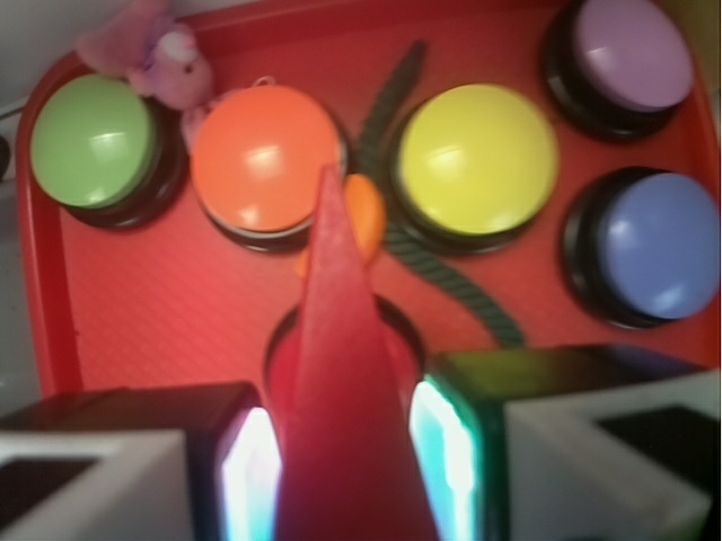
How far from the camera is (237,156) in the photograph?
17.4 cm

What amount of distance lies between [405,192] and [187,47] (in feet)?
0.431

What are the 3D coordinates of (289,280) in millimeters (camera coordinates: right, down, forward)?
(-30, 2, 208)

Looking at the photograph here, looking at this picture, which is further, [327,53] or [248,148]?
[327,53]

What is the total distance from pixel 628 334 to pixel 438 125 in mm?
157

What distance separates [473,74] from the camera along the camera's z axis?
7.95 inches

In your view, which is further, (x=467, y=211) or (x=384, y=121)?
(x=384, y=121)

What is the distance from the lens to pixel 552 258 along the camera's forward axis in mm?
200

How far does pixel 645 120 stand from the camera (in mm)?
178

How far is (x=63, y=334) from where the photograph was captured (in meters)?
0.210

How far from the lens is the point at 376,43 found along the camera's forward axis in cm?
20.5

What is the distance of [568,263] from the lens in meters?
0.193

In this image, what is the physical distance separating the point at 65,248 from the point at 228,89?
0.450 feet

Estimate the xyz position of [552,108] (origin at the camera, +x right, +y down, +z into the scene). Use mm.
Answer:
(117, -93, 200)

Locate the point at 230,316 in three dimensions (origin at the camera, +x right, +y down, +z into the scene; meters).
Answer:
(-0.063, 0.023, 0.209)

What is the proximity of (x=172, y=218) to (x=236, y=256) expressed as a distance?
0.145ft

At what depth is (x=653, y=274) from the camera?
0.167 meters

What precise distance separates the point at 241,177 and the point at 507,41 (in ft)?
0.550

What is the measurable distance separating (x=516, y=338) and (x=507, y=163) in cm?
8.8

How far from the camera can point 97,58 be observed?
16.8cm
